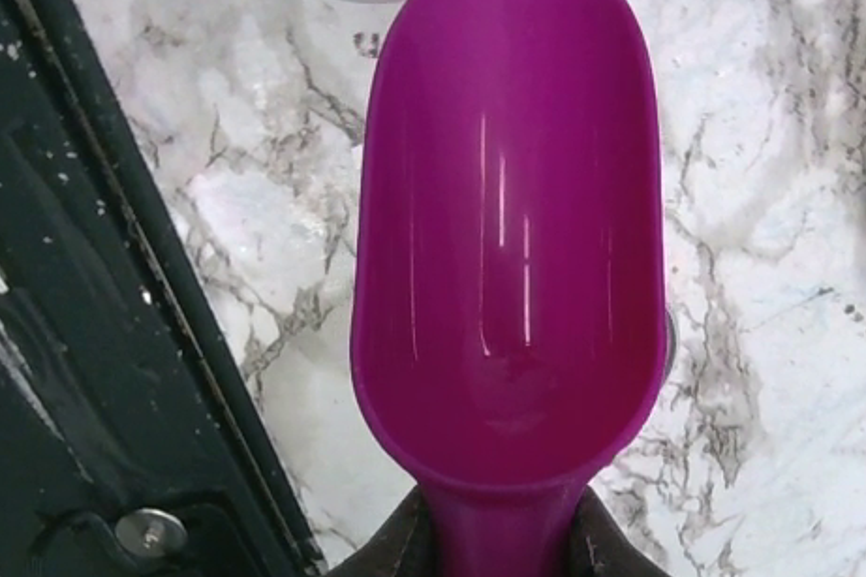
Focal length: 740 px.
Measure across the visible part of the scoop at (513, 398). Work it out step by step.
Actual size ≈ 5.2 cm
Edges: (357, 398), (656, 398)
Size in the image = 656 − 357 = 299 px
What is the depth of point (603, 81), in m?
0.152
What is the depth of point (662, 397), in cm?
33.8
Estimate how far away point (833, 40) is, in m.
0.258
